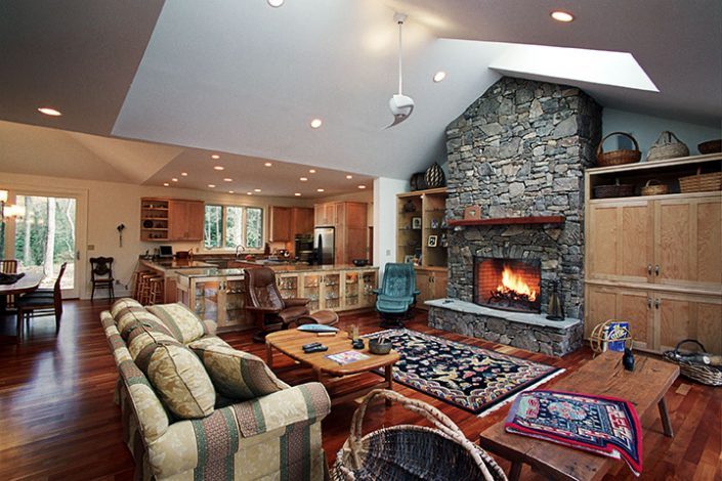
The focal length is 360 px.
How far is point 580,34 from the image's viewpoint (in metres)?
2.55

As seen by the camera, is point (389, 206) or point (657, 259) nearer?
point (657, 259)

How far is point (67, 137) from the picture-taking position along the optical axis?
7.23 meters

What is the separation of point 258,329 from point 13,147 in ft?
20.3

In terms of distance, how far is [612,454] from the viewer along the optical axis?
5.06 feet

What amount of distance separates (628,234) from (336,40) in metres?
4.20

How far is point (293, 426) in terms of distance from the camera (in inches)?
71.2

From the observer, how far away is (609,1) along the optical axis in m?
2.07

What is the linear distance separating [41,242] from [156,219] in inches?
87.8

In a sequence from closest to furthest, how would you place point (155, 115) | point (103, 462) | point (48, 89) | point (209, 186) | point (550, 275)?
point (103, 462), point (48, 89), point (155, 115), point (550, 275), point (209, 186)

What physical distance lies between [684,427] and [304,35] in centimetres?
476

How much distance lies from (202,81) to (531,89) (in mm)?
4354

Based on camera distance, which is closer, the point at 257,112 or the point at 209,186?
the point at 257,112

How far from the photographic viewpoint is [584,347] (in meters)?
4.73

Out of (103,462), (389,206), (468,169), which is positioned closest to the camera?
(103,462)

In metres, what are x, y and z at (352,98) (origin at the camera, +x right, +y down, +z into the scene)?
(-0.11, -1.89, 4.77)

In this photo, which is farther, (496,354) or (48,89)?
(496,354)

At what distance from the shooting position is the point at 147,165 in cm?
677

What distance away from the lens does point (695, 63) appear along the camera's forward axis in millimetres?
2686

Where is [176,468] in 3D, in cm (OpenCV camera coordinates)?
(-75, 93, 146)

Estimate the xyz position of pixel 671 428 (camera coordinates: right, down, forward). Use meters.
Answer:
(2.32, 1.40, 2.67)

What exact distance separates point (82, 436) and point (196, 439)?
172cm

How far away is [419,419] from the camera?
283 centimetres
